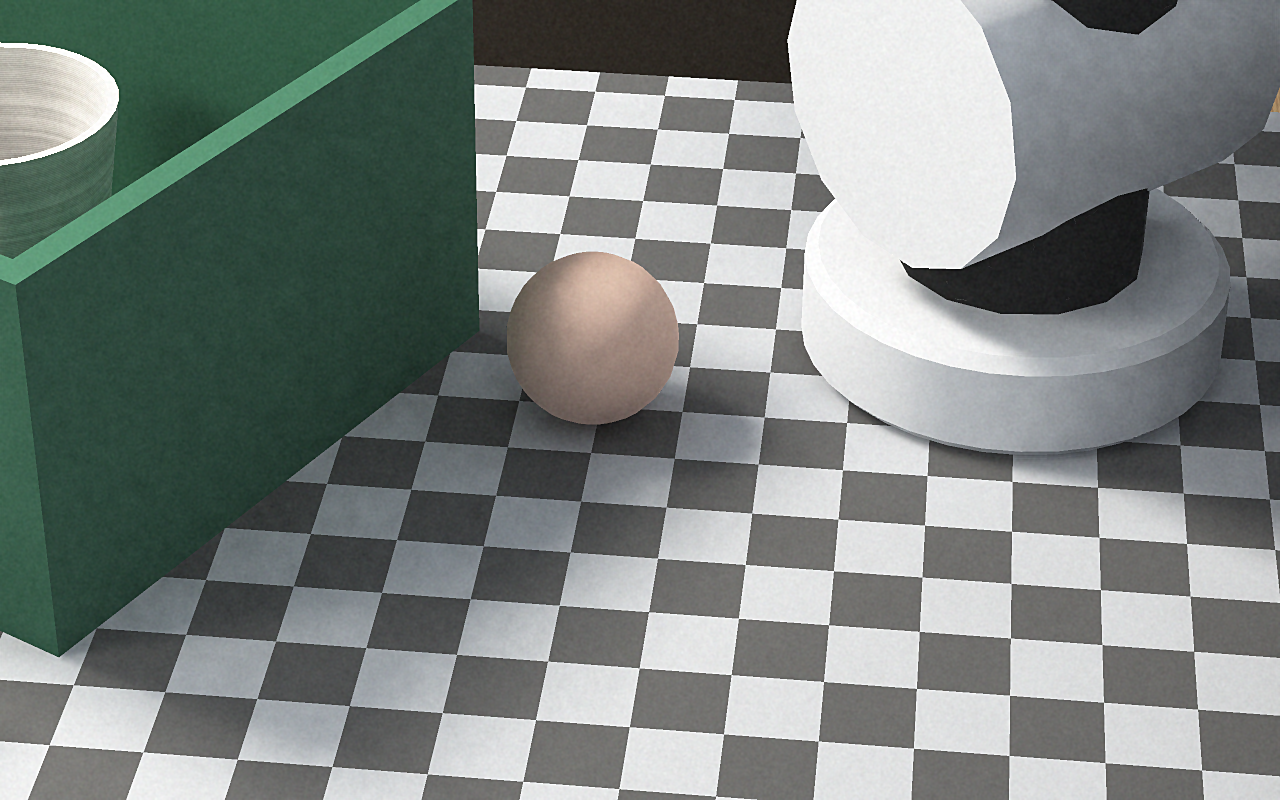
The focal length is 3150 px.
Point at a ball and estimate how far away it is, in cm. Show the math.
Pixel: (592, 338)
Endpoints: (593, 252), (593, 424)
Span in the image = 424 − 252 = 172 px
Physical span ≈ 5.1 cm
Depth = focal length × physical span / span in the image = 3150 × 5.1 / 172 = 93.4 cm
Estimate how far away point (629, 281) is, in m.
0.94
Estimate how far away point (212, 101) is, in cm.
101.0
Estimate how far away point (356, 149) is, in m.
0.91
